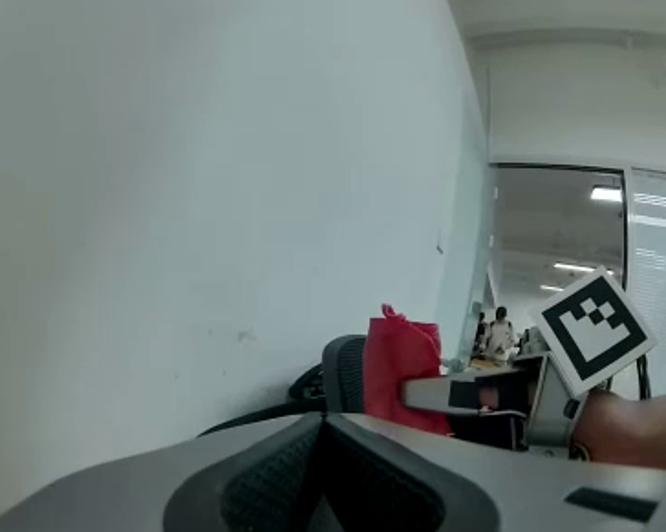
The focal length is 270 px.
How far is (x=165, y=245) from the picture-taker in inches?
9.49

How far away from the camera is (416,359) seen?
0.737 feet

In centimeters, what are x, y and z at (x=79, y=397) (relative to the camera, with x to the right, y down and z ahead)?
(-22.4, 11.5, 17.4)

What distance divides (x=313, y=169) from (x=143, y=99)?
24.8 cm

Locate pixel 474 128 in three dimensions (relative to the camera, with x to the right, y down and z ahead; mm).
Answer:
(803, -780, 1394)

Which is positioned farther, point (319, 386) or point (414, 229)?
point (414, 229)

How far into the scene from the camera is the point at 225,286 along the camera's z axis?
30.1cm

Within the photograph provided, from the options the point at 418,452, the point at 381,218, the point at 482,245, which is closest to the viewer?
the point at 418,452

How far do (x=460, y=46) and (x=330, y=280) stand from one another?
1506 millimetres

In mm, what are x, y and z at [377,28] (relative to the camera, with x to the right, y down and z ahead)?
(105, -535, 512)

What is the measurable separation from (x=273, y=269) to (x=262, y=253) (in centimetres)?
2.9

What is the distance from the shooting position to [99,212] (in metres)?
0.189

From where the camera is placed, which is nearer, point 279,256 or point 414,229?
point 279,256

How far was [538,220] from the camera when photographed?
14.039 feet

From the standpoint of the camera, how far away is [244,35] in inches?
10.74

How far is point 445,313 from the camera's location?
1134 millimetres

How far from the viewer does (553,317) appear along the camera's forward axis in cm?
15.3

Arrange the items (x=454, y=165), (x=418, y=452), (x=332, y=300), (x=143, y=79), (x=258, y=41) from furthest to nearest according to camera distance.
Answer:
(x=454, y=165)
(x=332, y=300)
(x=258, y=41)
(x=143, y=79)
(x=418, y=452)

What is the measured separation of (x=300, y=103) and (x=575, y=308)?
396mm

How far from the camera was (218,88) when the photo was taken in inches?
10.33

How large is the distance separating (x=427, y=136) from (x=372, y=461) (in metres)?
0.896

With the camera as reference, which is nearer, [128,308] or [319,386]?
[128,308]

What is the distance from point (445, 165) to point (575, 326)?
957 millimetres
